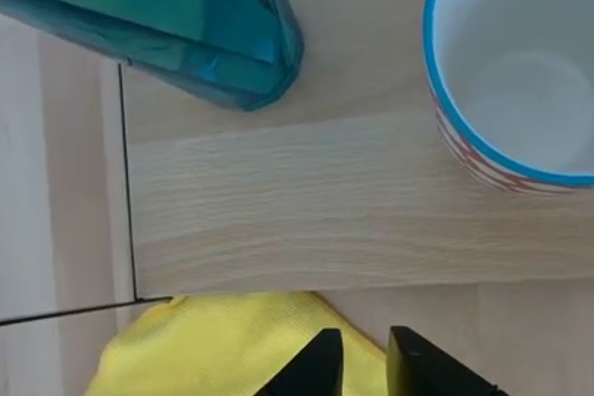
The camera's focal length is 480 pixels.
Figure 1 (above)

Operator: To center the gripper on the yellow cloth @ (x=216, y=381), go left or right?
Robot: left
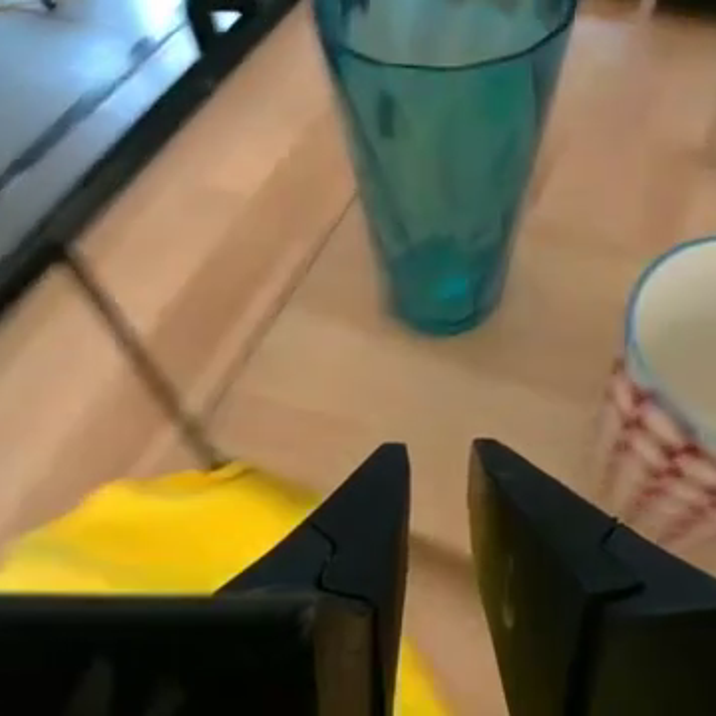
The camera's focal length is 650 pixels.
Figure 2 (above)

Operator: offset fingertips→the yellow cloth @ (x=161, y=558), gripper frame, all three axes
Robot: left by 4.5 in, down by 5.5 in, forward by 6.5 in
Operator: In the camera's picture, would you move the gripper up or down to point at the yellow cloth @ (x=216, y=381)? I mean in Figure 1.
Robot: down
